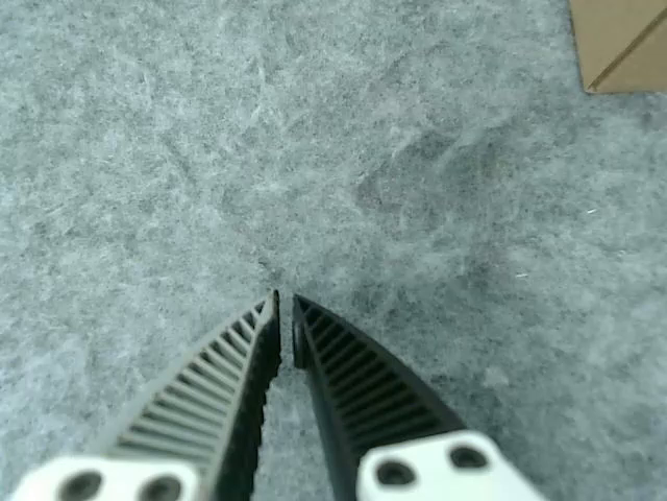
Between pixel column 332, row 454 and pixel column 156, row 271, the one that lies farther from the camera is pixel column 156, row 271.
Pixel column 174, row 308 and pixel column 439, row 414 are 11cm apart.
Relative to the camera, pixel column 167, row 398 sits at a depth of 9cm.
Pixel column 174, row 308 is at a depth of 17cm.
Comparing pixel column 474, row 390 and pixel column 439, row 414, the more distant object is pixel column 474, row 390.
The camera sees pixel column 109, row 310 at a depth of 17cm.
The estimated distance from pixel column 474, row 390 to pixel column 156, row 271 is 12cm.
